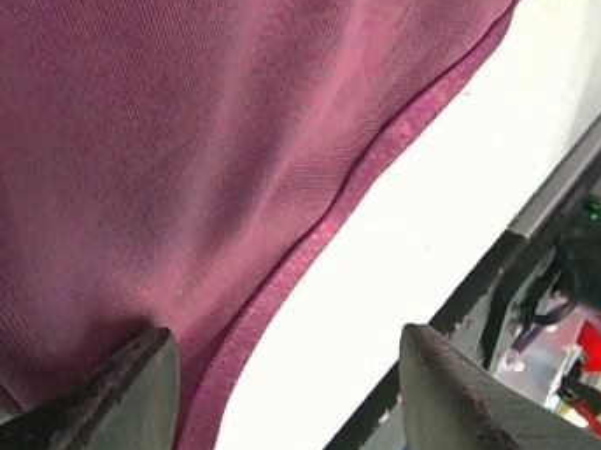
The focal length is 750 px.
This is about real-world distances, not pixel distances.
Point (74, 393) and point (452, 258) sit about two hundred twenty-eight millimetres from each other.
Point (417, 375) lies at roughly one hundred twenty-two millimetres from the camera.
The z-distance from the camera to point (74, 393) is one hundred three millimetres.
